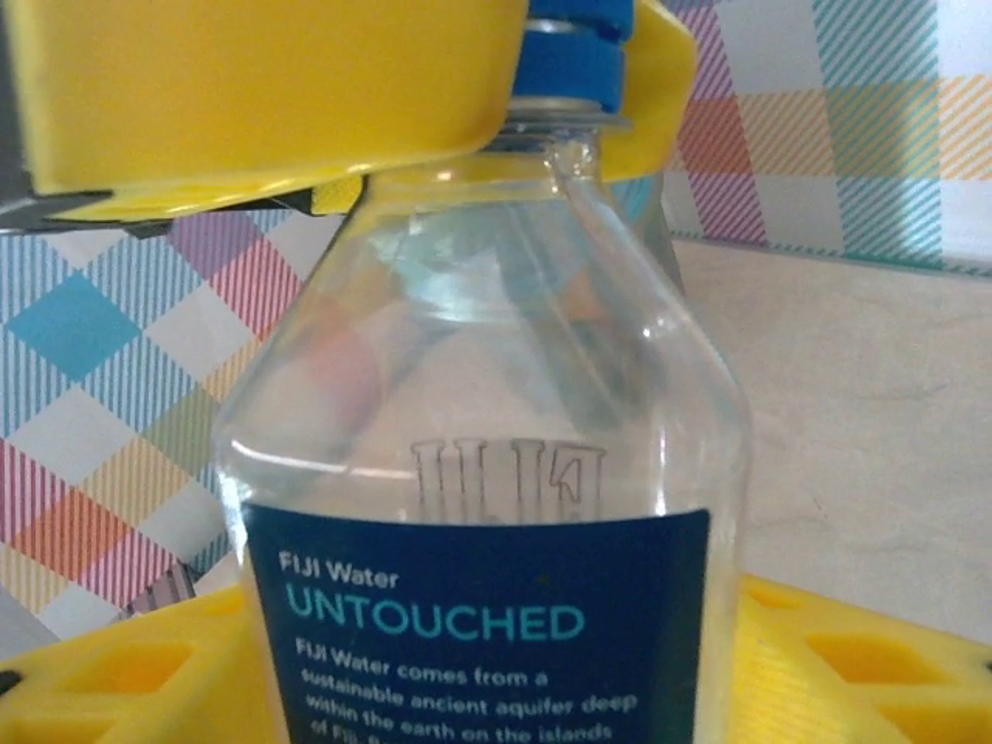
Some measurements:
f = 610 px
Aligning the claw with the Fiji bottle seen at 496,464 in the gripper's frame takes 0.0 inches left and 1.6 inches up.
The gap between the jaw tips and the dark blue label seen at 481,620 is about 1.7 inches.
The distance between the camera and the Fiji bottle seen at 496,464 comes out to 2.1 inches.
